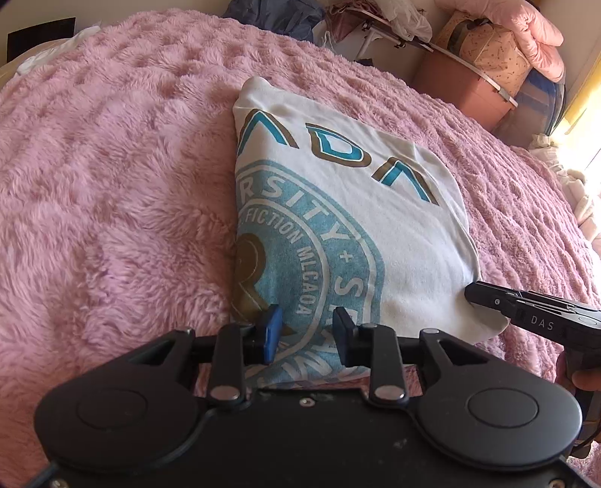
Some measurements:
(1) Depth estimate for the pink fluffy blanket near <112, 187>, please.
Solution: 159 mm.
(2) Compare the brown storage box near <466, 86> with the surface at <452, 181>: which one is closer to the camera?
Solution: The surface at <452, 181>.
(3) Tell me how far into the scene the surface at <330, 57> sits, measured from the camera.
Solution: 678 mm.
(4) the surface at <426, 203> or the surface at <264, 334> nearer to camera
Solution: The surface at <264, 334>.
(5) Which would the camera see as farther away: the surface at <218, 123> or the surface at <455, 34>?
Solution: The surface at <455, 34>.
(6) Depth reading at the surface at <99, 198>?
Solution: 151 mm.
